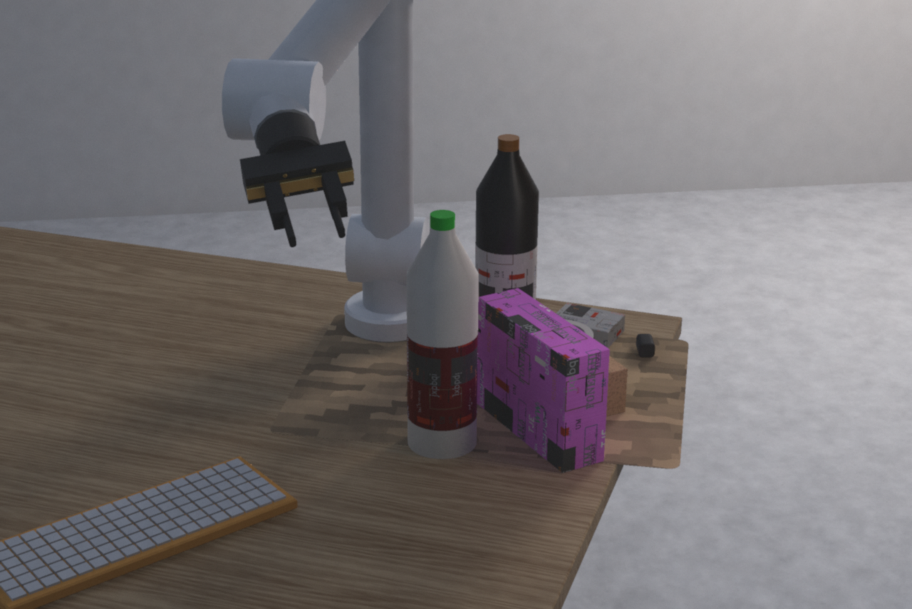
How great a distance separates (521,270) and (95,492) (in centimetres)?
66.3

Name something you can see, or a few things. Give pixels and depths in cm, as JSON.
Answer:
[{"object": "keyboard", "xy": [135, 532], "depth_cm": 173.0}]

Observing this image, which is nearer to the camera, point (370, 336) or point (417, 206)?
point (370, 336)

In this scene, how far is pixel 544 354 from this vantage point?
1.865 meters

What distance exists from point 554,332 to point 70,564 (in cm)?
63.6

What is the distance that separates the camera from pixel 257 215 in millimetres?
4599

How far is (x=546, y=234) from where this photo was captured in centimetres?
446.9

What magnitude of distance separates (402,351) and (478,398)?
7.70 inches

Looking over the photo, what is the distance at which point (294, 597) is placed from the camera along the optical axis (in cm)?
164.4

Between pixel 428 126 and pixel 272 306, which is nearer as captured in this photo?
pixel 272 306

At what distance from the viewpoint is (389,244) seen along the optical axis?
85.73 inches

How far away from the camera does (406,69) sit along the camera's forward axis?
2.096m

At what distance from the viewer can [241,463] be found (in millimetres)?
1869

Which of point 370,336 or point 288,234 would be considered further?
point 370,336

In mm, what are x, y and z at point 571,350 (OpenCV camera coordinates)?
(139, 55, 1844)

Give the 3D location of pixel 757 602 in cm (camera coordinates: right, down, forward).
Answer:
(55.3, 54.6, 280.6)

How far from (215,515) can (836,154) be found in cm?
348.1

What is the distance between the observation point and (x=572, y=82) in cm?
460.8
